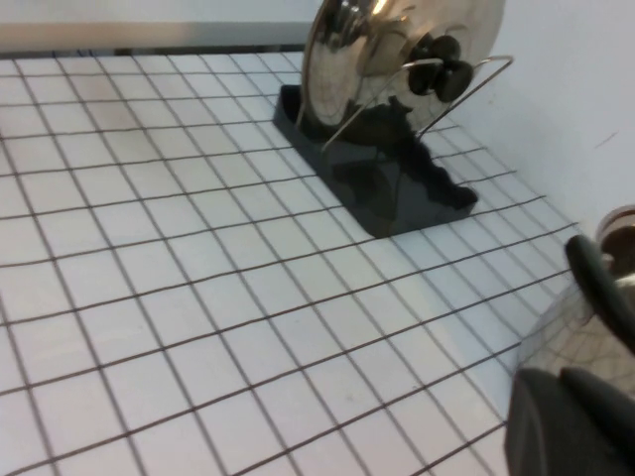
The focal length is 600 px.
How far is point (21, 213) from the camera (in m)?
0.438
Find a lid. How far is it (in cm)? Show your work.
Position in the image: (362, 40)
Opposite edges: (303, 72), (472, 72)
Span in pixels = 472 − 303 = 169 px
True span ≈ 14.4 cm
Depth = focal length × true span ÷ span in pixels = 600 × 14.4 ÷ 169 = 51.1 cm
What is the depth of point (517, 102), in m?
0.738
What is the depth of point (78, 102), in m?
0.565
